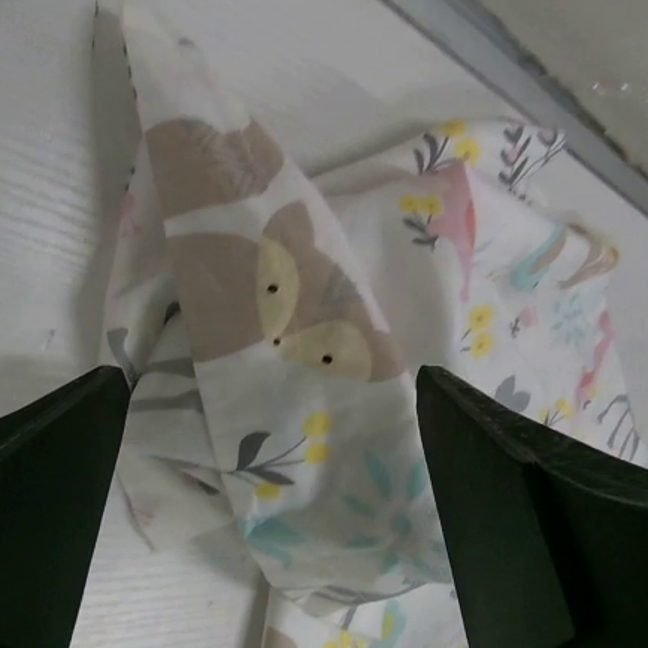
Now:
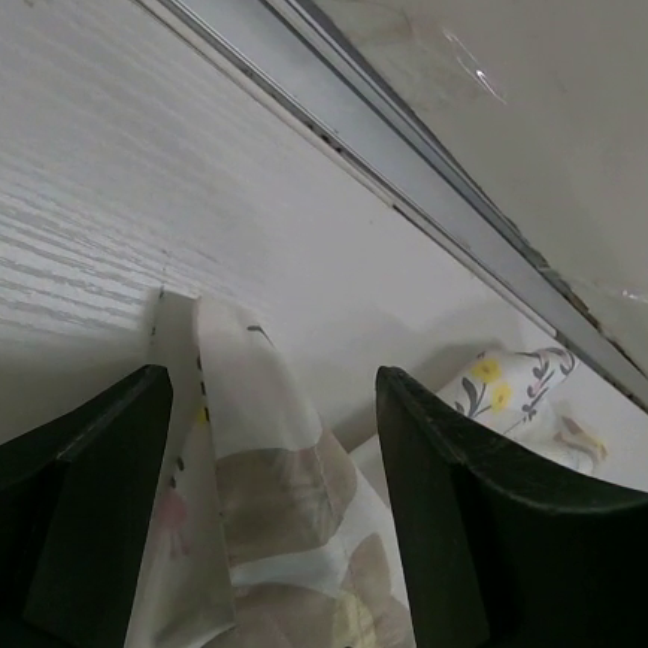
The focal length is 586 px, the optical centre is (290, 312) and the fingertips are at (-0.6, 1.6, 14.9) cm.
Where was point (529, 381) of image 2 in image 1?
[501, 144]
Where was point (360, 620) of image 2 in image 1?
[283, 263]
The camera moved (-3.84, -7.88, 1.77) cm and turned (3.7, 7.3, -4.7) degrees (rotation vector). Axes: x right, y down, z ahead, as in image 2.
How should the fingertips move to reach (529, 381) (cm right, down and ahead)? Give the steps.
Match in image 1: (501, 144)
Lens distortion: small
With the camera's turn undone = (501, 144) rotated by (-3.7, -7.3, 4.7) degrees = (428, 204)
Shift in y = 204 - 381 = -177 px
Pixels from centre = 204 - 312 = -108 px
Depth = (focal length · move down - pixels from centre · move ahead) / shift = (586 · (-7.88) - (-108) · 1.77) / (-177) = (-4617.68 - (-191.16)) / (-177) = -4426.52 / (-177) = 25.0 cm
Right of the camera = (x - centre x) · depth / focal length = (529 - 290) · 25.0 / 586 = 10.2 cm
Down from the camera = (y - centre y) · depth / focal length = (381 - 312) · 25.0 / 586 = 2.9 cm
From the fingertips = (right, down, depth) - fingertips = (10.2, 2.9, 25.0) - (-0.6, 1.6, 14.9) = (10.8, 1.3, 10.1) cm
Is that point where the fingertips would close? no
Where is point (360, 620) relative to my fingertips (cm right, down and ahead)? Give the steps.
Match in image 1: (283, 263)
Lens distortion: small
With the camera's turn undone = (283, 263) rotated by (-3.7, -7.3, 4.7) degrees = (211, 297)
Shift in y = 297 - 620 = -323 px
Pixels from centre = 297 - 312 = -15 px
Depth = (focal length · move down - pixels from centre · move ahead) / shift = (586 · (-7.88) - (-15) · 1.77) / (-323) = (-4617.68 - (-26.55)) / (-323) = -4591.13 / (-323) = 14.2 cm
Right of the camera = (x - centre x) · depth / focal length = (360 - 290) · 14.2 / 586 = 1.7 cm
Down from the camera = (y - centre y) · depth / focal length = (620 - 312) · 14.2 / 586 = 7.5 cm
From the fingertips = (right, down, depth) - fingertips = (1.7, 7.5, 14.2) - (-0.6, 1.6, 14.9) = (2.3, 5.9, -0.7) cm
Is that point where the fingertips would close? no
